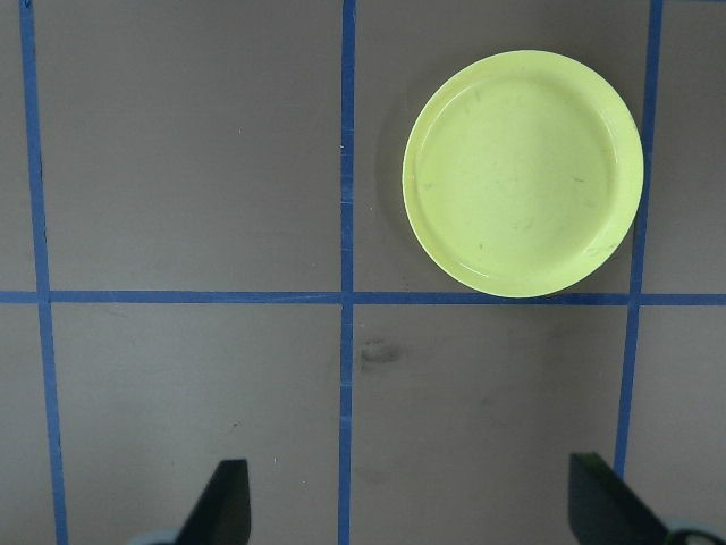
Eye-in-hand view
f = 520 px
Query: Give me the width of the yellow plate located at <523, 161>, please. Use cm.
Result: Around 18.6 centimeters.
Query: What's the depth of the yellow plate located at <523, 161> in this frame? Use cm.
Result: Around 41.3 centimeters.
